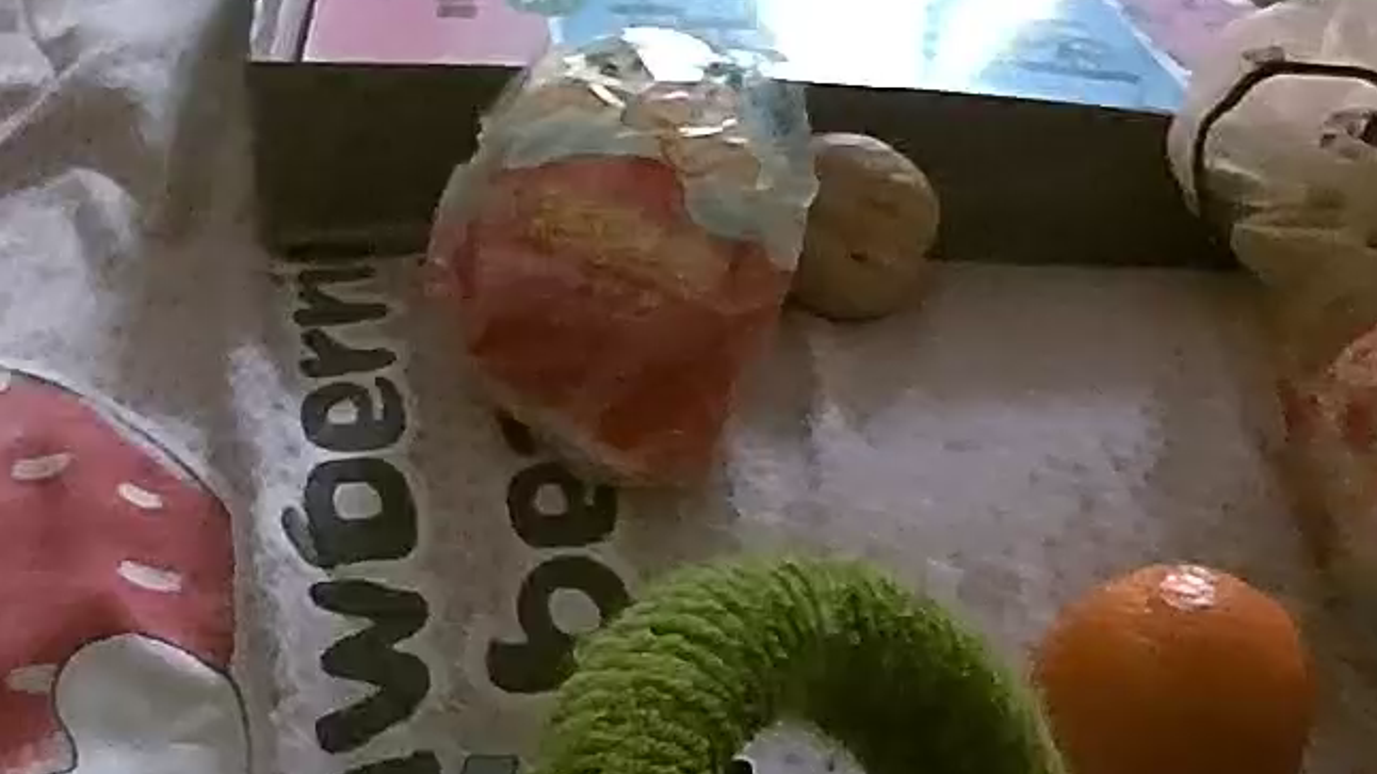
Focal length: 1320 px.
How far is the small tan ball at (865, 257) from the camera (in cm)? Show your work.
Actual size ~ 3.2 cm
Endpoints: (857, 323), (880, 141)
Size in pixels = sqrt((880 - 857)**2 + (323 - 141)**2) = 183 px
Distance from the camera = focal length * actual size / size in pixels = 1320 * 3.2 / 183 = 23.1 cm
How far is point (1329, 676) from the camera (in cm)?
18.5
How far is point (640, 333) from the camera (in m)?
0.180
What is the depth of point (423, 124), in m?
0.225
